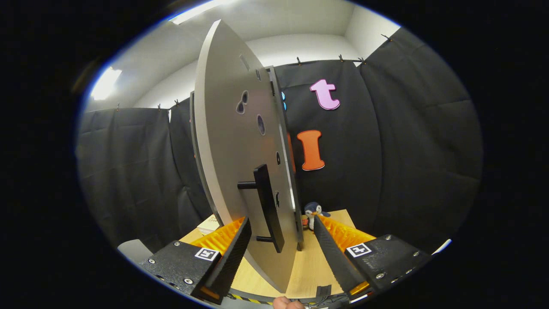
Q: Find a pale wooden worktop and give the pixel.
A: <309, 261>
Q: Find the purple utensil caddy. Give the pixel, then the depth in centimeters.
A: not in view
